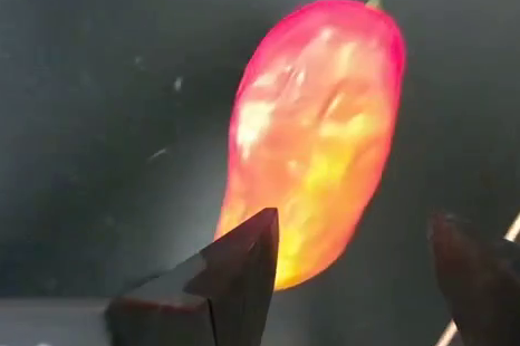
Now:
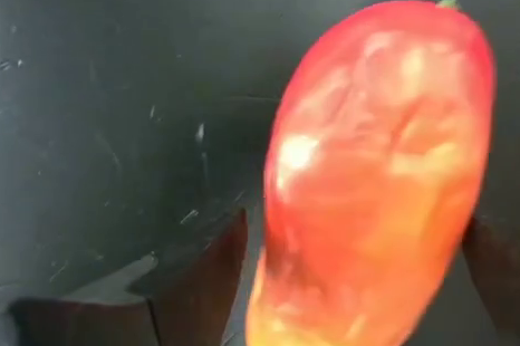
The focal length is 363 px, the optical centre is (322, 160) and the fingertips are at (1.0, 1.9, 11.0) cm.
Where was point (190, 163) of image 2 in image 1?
[166, 107]
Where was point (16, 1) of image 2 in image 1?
out of view
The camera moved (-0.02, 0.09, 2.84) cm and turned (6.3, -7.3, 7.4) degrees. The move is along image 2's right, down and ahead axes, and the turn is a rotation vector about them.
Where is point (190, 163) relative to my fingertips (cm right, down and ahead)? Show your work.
Match in image 1: (166, 107)
Lens distortion: small
Corrected for the turn = (166, 107) rotated by (-6.3, 7.3, -7.4) degrees = (216, 165)
Parallax in x = 216 - 190 = 26 px
Pixels from centre = 216 - 322 = -106 px
Depth = (focal length * move right - pixels from centre * move ahead) / parallax = (363 * (-0.02) - (-106) * 2.84) / 26 = (-7.26 - (-301.04)) / 26 = 293.78 / 26 = 11.3 cm
Right of the camera = (x - centre x) * depth / focal length = (190 - 322) * 11.3 / 363 = -4.1 cm
Down from the camera = (y - centre y) * depth / focal length = (163 - 160) * 11.3 / 363 = 0.1 cm
Offset = (right, down, depth) - fingertips = (-4.1, 0.1, 11.3) - (1.0, 1.9, 11.0) = (-5.1, -1.8, 0.3) cm
Between the fingers? no
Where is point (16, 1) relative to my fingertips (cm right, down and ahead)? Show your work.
Match in image 1: out of view, so can't triangulate
Estimated depth: about 9.9 cm
Right of the camera: about -8.5 cm
Down from the camera: about -4.4 cm
Offset = (right, down, depth) - fingertips = (-8.5, -4.4, 9.9) - (1.0, 1.9, 11.0) = (-9.5, -6.3, -1.1) cm
Between the fingers? no
